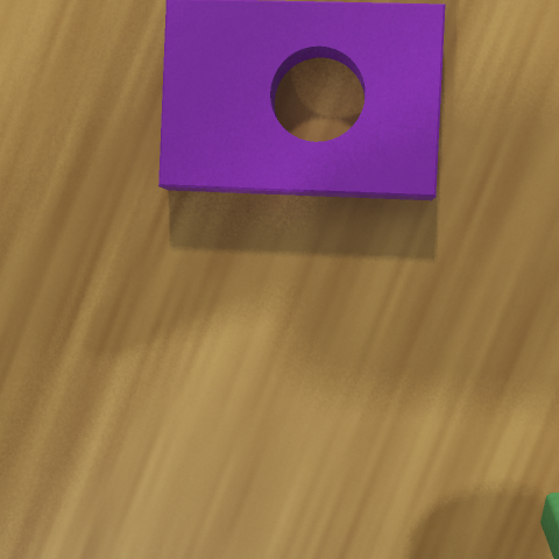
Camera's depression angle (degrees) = 84 deg
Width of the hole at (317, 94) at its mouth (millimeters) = 21mm
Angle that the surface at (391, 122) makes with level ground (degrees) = 0 deg
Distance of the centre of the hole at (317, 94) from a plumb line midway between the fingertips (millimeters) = 85mm
